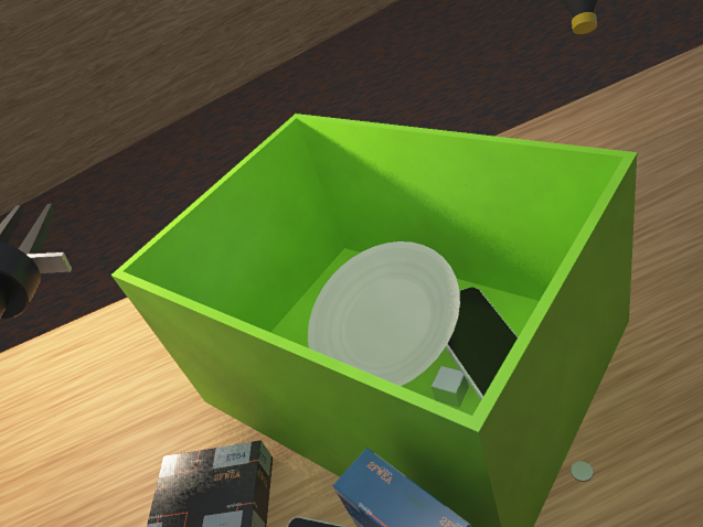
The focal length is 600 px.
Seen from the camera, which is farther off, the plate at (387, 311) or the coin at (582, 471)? the plate
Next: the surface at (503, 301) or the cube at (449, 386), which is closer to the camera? the cube at (449, 386)
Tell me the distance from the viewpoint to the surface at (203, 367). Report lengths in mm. 630 millimeters
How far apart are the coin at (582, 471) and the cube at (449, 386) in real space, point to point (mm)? 145 millimeters
